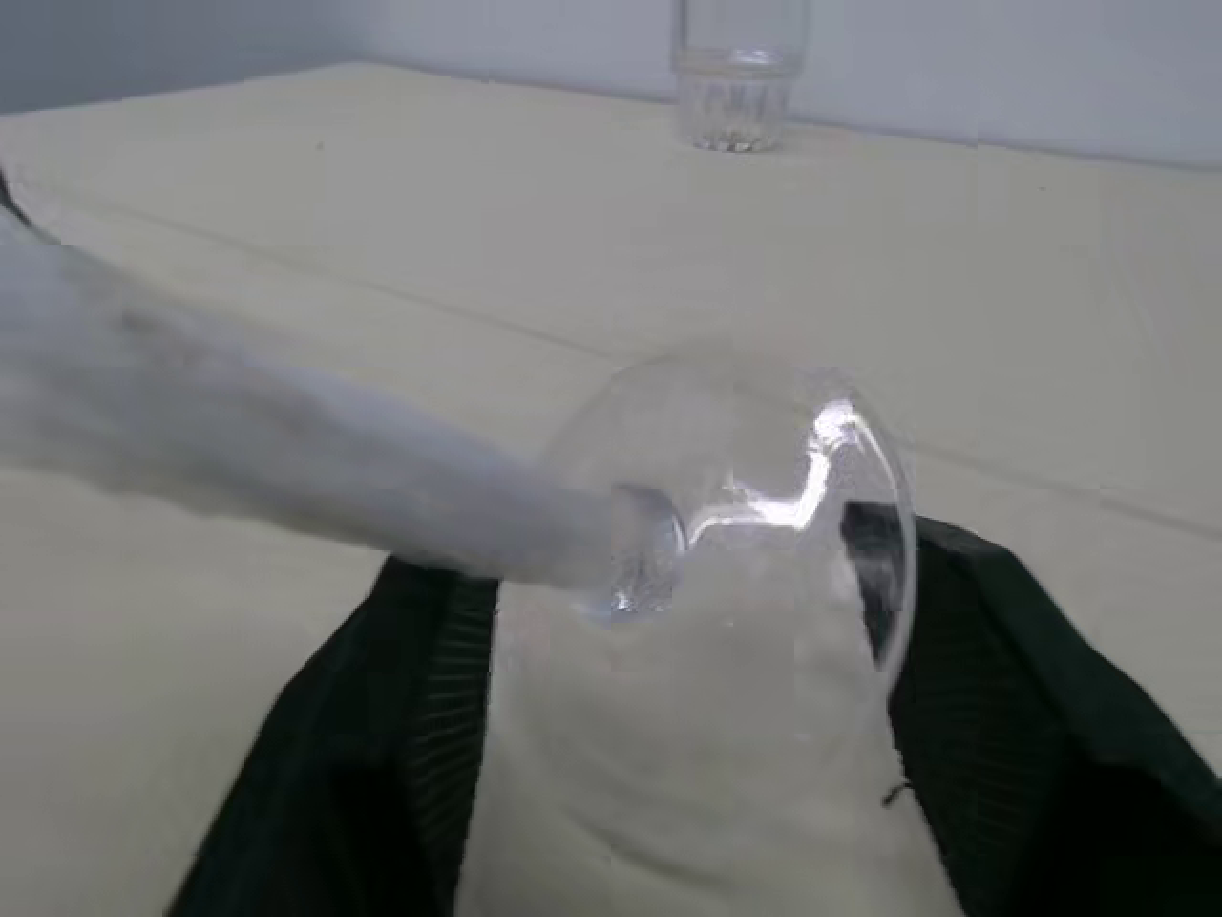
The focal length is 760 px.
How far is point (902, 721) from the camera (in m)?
0.079
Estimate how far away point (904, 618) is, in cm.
8.0
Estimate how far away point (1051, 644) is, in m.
0.066
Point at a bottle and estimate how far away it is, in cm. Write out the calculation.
Location: (739, 48)
Edge pixels: (678, 76), (795, 76)
Apparent span = 795 - 678 = 117 px
True span ≈ 7.6 cm
Depth = focal length × true span / apparent span = 760 × 7.6 / 117 = 49.4 cm
